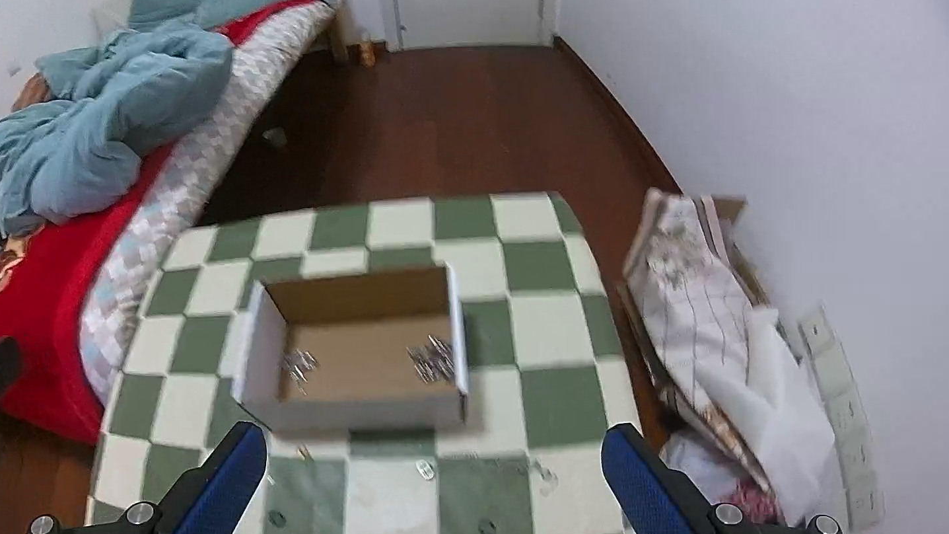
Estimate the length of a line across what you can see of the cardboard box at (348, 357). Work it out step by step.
Actual size ≈ 13.5 cm
Opposite edges: (346, 275), (351, 428)
Size in the image = sqrt((351 - 346)^2 + (428 - 275)^2) = 153 px
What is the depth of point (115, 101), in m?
0.422
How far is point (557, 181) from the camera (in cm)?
122.0
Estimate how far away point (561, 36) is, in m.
1.835
